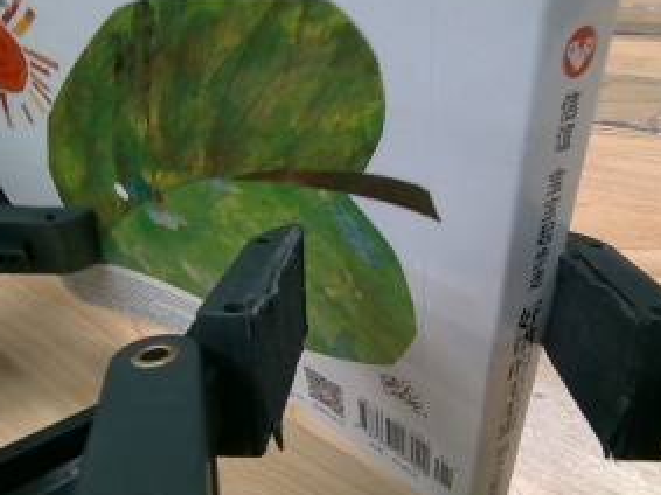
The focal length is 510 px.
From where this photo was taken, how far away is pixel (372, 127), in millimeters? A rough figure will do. 78 mm or so.
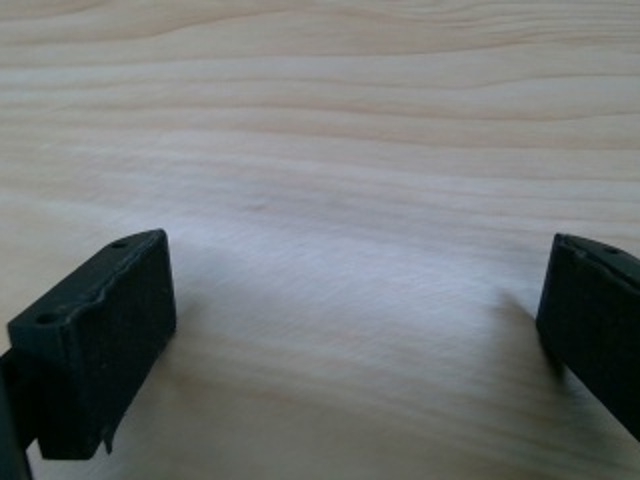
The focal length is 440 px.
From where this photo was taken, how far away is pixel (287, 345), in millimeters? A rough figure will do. 97 mm or so.
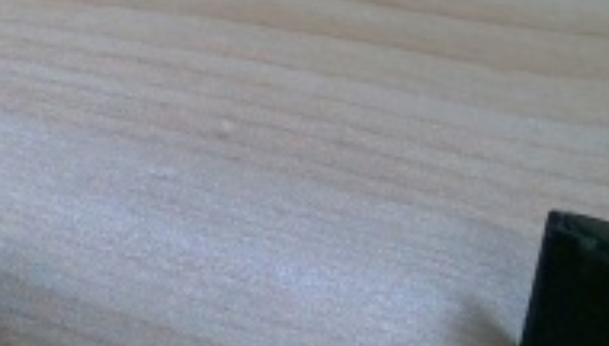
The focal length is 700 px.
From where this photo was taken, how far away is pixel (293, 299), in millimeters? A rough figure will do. 104 mm or so.
